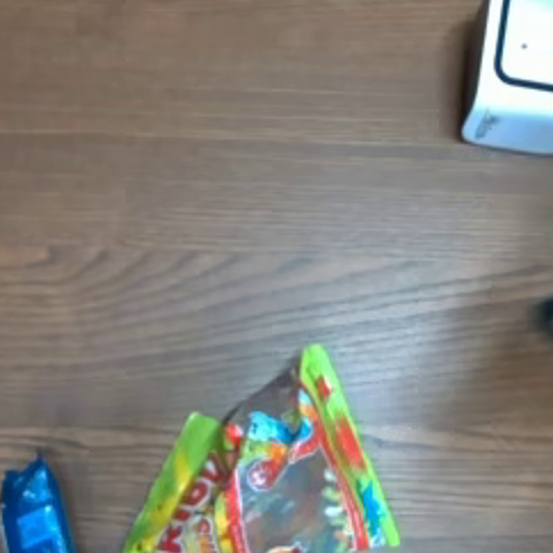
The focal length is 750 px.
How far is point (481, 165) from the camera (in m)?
0.593
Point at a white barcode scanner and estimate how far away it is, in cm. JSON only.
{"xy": [540, 58], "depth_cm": 55.0}
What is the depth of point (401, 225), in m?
0.568
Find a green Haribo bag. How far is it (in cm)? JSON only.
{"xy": [266, 515], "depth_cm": 44.6}
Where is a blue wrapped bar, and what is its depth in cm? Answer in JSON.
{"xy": [37, 538], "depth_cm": 42.7}
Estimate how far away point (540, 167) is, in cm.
60.1
